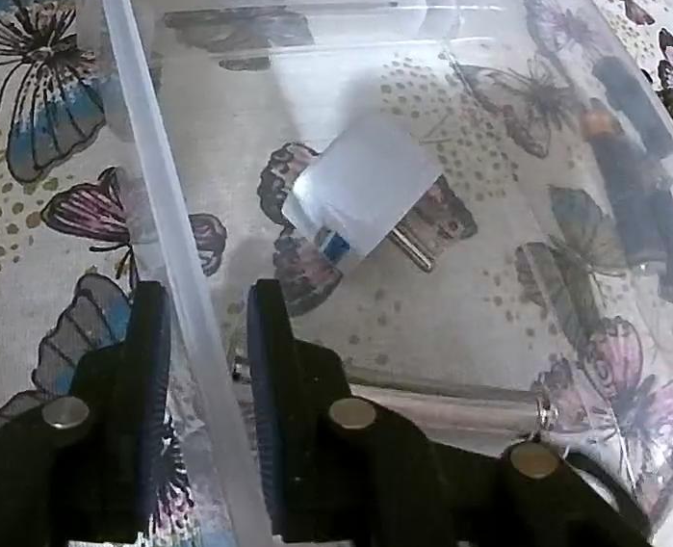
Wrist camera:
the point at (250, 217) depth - 18.4 centimeters
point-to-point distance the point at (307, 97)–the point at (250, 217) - 5.5 centimeters
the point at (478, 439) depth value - 18.4 centimeters
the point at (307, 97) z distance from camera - 20.9 centimeters
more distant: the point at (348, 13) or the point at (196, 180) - the point at (348, 13)
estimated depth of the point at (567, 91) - 20.1 centimeters
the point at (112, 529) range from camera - 6.9 centimeters
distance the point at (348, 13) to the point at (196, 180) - 10.2 centimeters
